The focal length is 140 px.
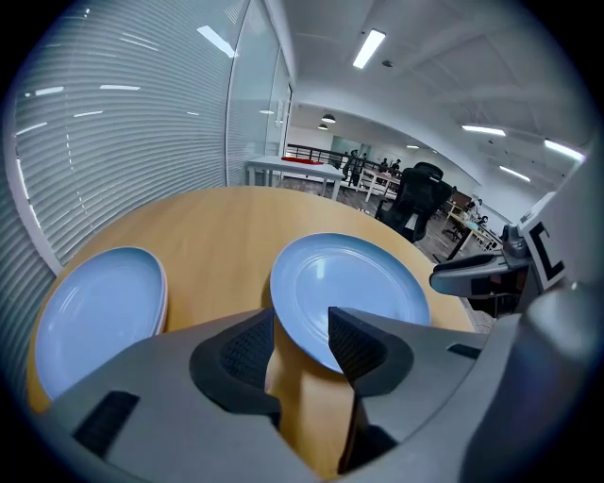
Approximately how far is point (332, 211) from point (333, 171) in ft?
4.001

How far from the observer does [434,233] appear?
2.881 meters

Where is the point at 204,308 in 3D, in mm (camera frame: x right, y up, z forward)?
(-139, -97, 168)

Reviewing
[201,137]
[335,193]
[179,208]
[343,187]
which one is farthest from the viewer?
[343,187]

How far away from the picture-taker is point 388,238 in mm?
415

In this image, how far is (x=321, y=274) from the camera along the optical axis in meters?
0.241

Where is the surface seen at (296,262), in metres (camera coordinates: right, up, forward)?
(-0.009, -0.039, 0.237)

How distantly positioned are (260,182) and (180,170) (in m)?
1.566

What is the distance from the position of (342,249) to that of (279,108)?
9.647 ft

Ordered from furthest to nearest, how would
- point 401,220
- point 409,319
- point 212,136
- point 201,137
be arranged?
1. point 401,220
2. point 212,136
3. point 201,137
4. point 409,319

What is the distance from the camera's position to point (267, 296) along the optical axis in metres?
0.204

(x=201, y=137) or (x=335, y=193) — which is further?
(x=335, y=193)

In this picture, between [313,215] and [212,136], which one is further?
[212,136]

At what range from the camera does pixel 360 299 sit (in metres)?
0.173

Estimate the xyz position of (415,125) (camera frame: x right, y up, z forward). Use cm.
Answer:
(352.1, 354.0, 299.2)

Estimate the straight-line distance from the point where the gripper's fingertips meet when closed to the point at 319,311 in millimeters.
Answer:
96

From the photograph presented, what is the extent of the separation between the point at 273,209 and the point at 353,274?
1.020 ft

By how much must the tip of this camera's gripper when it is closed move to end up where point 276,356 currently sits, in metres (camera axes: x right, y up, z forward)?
(-0.038, -0.082, 0.027)

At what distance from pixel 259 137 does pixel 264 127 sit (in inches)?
10.55

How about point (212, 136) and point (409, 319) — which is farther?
point (212, 136)

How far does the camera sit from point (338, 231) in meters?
0.391

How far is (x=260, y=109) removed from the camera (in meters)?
1.248

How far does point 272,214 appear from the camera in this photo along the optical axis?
0.417 meters

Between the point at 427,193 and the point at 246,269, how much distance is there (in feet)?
4.855

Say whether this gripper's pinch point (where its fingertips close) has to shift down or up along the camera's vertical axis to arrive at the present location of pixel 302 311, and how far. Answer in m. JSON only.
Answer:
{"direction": "down", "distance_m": 0.044}

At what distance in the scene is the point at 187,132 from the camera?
1.606ft

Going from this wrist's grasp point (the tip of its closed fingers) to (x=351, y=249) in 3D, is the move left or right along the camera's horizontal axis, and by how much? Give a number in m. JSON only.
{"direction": "right", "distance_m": 0.091}
